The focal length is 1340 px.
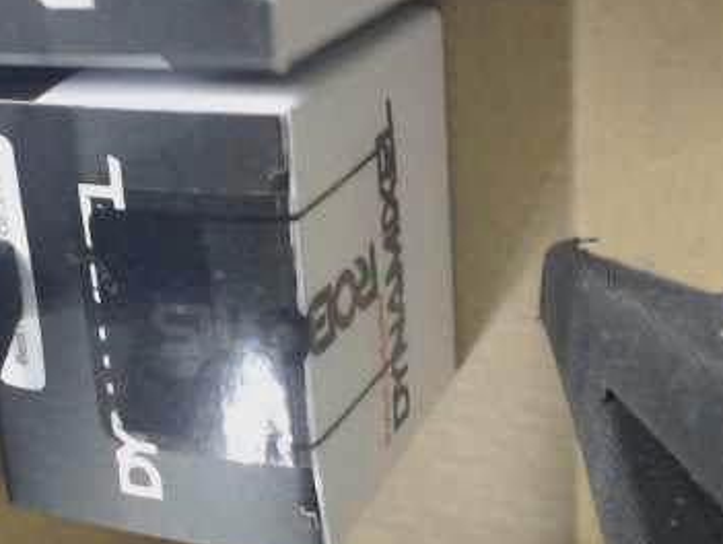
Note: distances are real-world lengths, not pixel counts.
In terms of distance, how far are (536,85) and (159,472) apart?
0.242 ft

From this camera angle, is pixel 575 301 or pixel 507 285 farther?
pixel 507 285

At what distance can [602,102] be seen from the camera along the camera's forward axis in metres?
0.18

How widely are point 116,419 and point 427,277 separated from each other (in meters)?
0.05

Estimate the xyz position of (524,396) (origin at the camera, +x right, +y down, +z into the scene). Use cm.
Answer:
(2.5, 1.9, 20.7)

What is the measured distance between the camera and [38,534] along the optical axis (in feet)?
0.64

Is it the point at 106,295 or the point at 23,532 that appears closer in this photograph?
the point at 106,295

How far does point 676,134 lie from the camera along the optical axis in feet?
0.60

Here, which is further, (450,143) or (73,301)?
(450,143)

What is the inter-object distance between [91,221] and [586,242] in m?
0.07

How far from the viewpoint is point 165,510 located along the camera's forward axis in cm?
16.8

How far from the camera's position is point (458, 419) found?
0.698 feet

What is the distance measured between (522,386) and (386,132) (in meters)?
0.06

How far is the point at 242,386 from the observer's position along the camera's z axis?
15.7 cm

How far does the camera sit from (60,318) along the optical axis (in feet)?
0.55

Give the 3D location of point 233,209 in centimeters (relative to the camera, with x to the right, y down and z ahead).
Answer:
(-1.4, -0.7, 14.7)

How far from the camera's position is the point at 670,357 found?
0.394 feet

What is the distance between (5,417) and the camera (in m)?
0.17

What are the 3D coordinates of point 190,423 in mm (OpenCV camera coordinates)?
(-21, 18, 161)

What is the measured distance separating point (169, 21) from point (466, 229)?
71mm

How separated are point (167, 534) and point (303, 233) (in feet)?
0.15
